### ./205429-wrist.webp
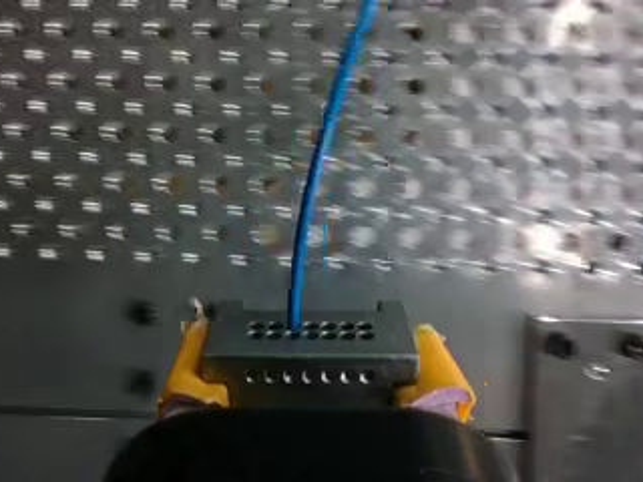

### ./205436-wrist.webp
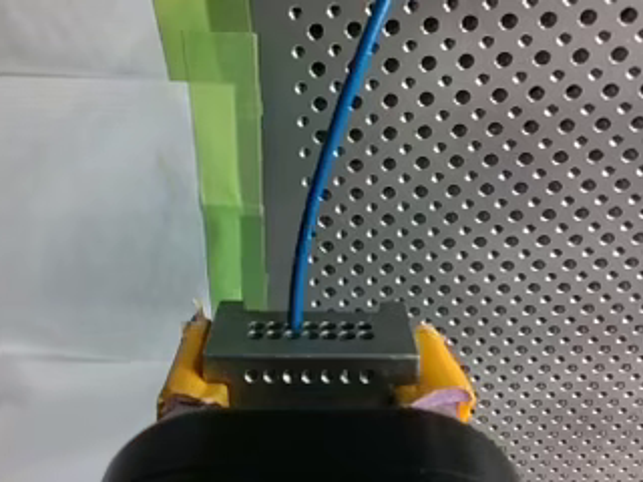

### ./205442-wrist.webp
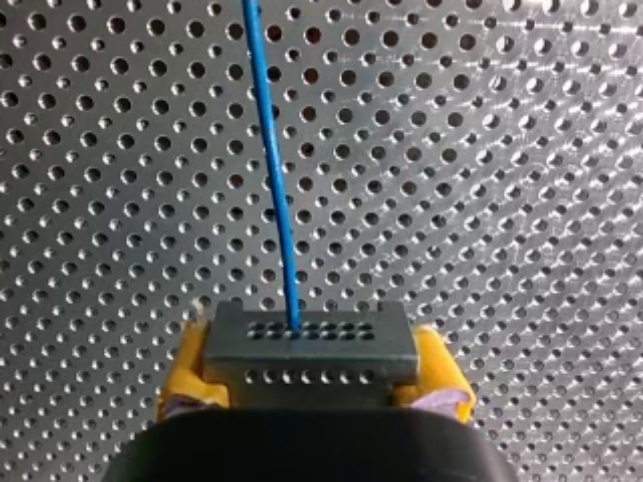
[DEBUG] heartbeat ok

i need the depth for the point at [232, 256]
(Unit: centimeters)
About 36.5 centimeters
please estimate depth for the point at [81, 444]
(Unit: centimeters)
About 41.9 centimeters
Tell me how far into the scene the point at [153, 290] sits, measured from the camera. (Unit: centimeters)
About 37.2 centimeters
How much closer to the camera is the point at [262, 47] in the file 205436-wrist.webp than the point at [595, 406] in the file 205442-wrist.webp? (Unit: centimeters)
9.3 centimeters
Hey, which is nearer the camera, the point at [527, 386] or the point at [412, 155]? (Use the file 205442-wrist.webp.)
The point at [412, 155]
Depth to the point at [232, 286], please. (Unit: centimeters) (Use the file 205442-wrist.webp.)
About 37.3 centimeters
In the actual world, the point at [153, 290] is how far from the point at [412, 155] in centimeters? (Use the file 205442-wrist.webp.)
About 17.7 centimeters
